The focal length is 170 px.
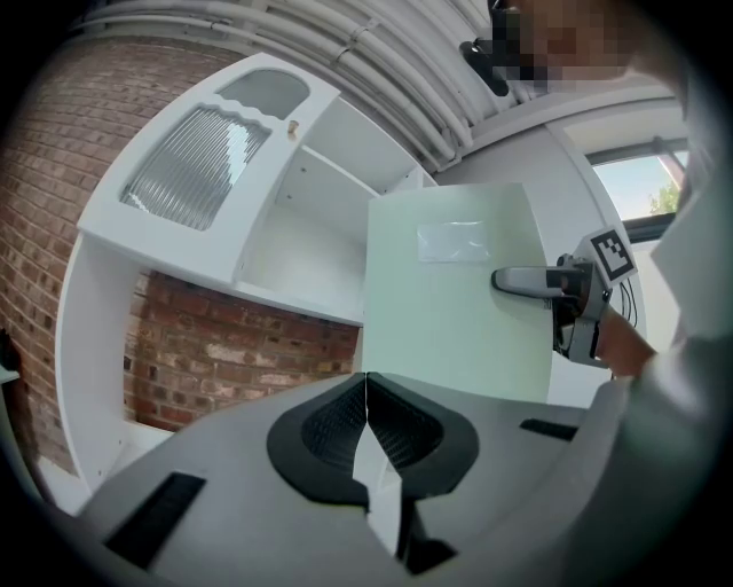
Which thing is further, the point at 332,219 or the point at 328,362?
the point at 328,362

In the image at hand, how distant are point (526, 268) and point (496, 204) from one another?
0.096 metres

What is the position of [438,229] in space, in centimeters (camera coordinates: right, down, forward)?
(9.3, -8.0, 20.9)

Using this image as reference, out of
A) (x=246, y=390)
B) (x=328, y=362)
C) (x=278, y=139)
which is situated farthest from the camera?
(x=328, y=362)

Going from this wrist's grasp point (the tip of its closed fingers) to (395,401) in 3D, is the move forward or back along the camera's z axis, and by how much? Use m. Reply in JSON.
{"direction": "back", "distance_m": 0.034}

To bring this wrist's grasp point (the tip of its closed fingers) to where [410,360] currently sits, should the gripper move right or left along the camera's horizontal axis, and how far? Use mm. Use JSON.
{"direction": "right", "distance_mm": 46}

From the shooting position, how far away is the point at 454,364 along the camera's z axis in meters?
0.181

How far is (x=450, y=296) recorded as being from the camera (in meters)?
0.194

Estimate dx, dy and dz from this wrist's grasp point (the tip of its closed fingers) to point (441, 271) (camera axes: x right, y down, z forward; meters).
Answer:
(0.084, -0.079, 0.093)

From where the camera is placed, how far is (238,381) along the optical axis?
0.430 m

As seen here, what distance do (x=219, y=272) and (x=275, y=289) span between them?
29.3 cm

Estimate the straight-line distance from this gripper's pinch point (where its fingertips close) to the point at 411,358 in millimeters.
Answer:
106

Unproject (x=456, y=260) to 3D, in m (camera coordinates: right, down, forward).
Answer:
(0.110, -0.038, 0.197)

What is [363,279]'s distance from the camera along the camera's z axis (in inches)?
26.72

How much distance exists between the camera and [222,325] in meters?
0.421

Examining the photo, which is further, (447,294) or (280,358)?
(280,358)

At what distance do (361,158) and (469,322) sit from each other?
72.4cm

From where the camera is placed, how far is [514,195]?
174mm

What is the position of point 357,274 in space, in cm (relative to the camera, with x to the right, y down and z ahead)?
(-3.4, -6.6, 66.3)

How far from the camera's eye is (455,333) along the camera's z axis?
0.185 metres

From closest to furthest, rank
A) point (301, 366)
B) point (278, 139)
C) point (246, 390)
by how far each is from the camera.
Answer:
point (278, 139) → point (246, 390) → point (301, 366)

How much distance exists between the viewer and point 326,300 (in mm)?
576

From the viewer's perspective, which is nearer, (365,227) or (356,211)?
(356,211)

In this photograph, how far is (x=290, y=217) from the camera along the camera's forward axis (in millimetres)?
512

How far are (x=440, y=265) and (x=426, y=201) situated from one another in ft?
0.312

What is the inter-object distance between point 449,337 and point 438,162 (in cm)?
149.9

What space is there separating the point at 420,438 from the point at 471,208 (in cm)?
24.7
